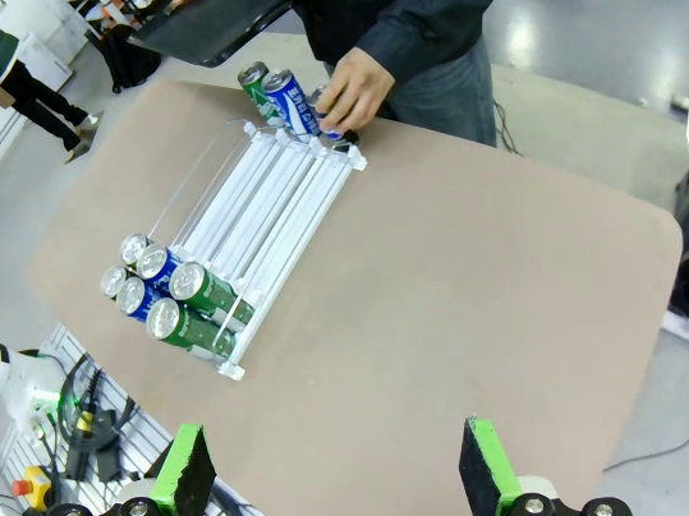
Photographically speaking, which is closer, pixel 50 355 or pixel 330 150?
pixel 330 150

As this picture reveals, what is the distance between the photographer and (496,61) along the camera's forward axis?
1.87 metres

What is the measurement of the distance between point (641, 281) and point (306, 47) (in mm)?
2237

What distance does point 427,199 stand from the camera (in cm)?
64.3

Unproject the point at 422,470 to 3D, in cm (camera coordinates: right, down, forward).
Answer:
(9.1, 24.5, 49.4)

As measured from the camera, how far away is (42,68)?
3.23m

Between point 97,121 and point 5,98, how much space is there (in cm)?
73.4

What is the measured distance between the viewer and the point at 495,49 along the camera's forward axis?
1904 millimetres

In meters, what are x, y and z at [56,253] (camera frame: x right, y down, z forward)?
(-0.649, -0.018, 0.913)

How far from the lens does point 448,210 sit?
2.052ft

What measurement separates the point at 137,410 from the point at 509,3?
7.714 ft

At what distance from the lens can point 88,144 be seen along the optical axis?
269.1cm

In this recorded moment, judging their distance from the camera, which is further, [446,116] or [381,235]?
[446,116]

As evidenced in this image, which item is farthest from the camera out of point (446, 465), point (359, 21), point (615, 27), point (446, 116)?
point (615, 27)

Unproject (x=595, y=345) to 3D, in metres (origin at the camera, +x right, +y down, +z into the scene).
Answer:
(0.295, 0.100, 0.486)

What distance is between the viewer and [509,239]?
1.894ft

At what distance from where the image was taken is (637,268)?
50.3 cm

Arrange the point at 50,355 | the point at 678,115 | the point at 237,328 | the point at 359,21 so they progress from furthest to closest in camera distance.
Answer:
the point at 678,115, the point at 50,355, the point at 359,21, the point at 237,328

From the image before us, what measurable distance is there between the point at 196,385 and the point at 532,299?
482 millimetres

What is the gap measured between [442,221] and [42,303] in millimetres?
2473

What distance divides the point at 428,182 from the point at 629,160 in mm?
1282

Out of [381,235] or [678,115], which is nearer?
[381,235]

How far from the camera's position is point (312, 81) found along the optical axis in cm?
217.6
